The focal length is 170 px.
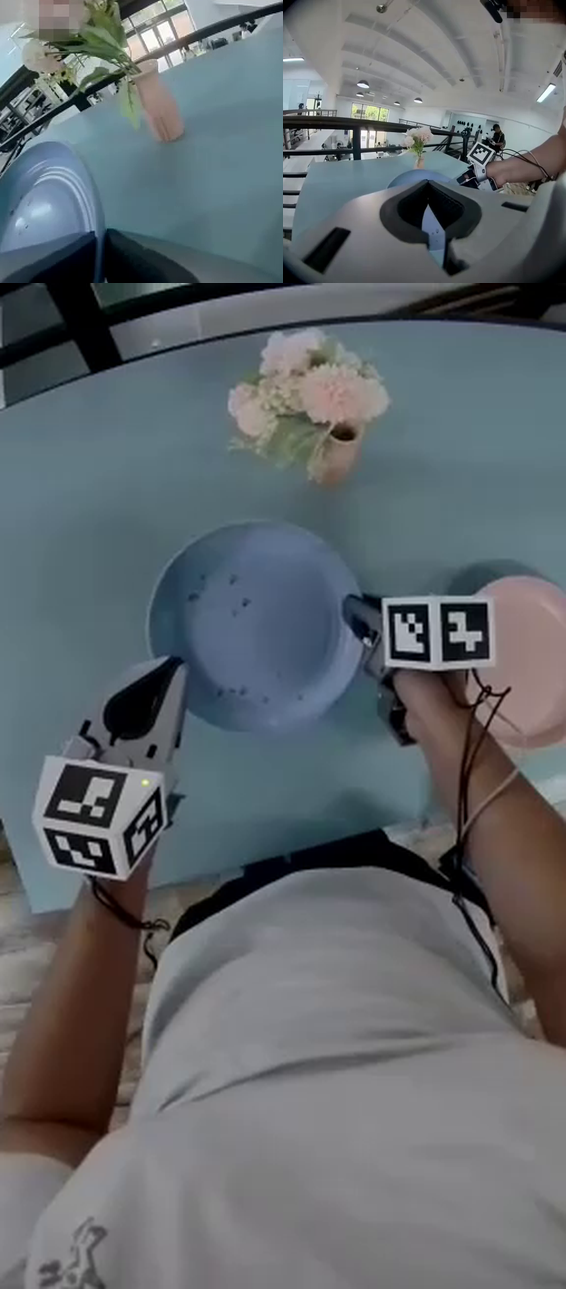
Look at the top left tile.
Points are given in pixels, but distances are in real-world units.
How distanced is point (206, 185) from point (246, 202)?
5.4 cm

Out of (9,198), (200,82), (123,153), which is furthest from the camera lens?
(200,82)

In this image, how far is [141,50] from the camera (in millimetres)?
7364

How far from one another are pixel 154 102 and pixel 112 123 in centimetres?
20.6

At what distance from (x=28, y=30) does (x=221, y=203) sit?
12.41 inches

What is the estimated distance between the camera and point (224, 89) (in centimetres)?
34.2

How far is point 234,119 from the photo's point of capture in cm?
27.8

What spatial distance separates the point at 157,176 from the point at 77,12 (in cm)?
24.1

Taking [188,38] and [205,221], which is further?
[188,38]

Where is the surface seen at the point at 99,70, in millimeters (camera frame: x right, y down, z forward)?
(-54, -98, 216)

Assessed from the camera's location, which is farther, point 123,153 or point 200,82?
point 200,82

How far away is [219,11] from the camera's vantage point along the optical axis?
230.31 inches

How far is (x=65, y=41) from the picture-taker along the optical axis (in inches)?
6.79

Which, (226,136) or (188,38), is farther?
(188,38)

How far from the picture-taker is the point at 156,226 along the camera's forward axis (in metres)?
0.205

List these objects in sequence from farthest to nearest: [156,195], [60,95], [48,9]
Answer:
1. [60,95]
2. [156,195]
3. [48,9]

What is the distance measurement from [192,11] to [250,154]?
8247 millimetres

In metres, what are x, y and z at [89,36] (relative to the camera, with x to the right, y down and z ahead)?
(-0.056, -0.126, 0.174)

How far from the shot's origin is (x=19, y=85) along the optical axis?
55.3 centimetres

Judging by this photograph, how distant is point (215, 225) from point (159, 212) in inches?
2.85

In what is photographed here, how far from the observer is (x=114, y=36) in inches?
7.73

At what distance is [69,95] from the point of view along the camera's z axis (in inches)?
24.85

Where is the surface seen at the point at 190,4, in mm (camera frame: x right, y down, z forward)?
(2230, -5532, 5934)
